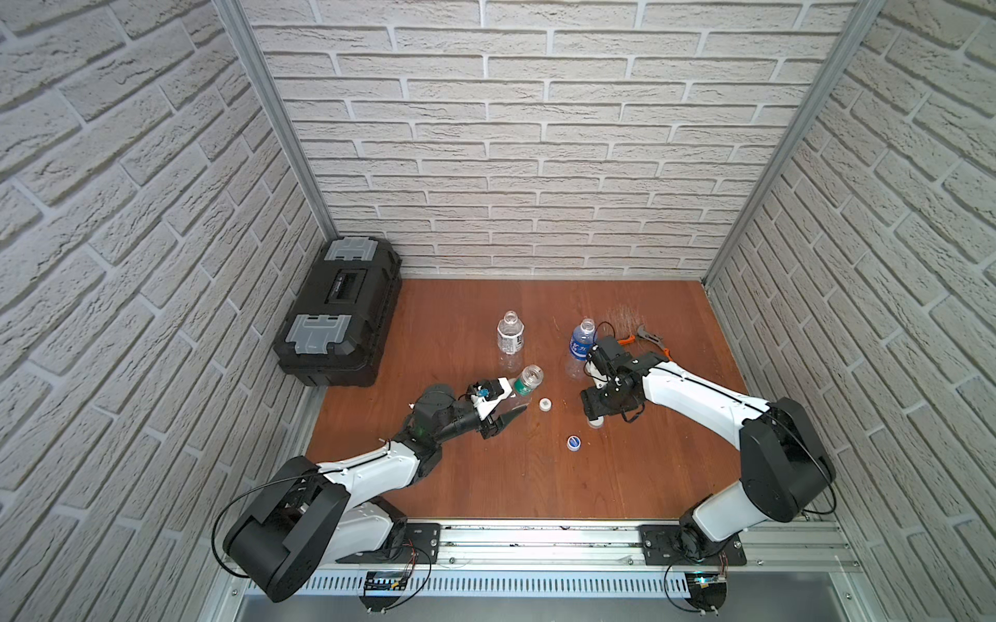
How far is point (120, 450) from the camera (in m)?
0.532
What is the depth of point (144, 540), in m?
0.572
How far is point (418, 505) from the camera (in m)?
0.806
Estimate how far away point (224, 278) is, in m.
0.720
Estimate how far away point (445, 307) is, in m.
1.153
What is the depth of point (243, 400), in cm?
78.0
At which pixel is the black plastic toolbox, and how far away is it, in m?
(335, 331), 0.869 m
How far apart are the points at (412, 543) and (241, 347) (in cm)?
52.8
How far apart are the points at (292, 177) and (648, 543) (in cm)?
117.5
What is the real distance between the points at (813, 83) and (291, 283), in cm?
128.4
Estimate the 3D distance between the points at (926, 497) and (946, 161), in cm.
53.5
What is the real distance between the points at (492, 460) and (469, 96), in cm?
82.4
